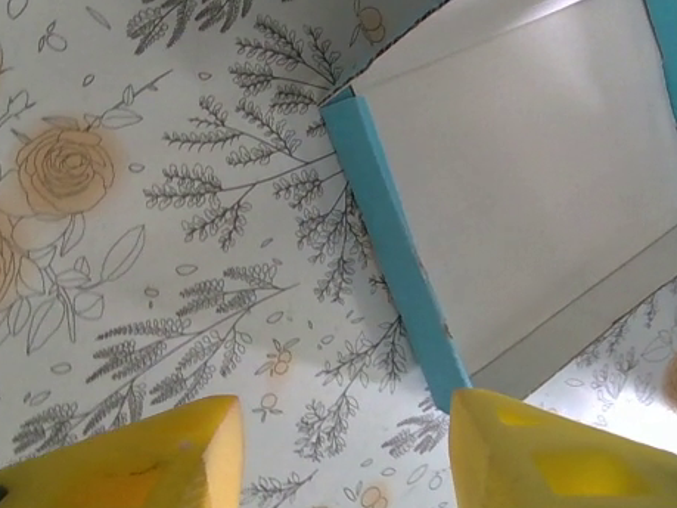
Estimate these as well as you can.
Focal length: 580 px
Suppose a half-photo thumbnail must exclude the part of the floral cloth @ (114, 232). Which half, left or right, should it show?
(A) right (B) left

A

If the floral cloth @ (114, 232) were nudged away from the picture's centre line, which way would it travel, left or right?
(A) right (B) left

B

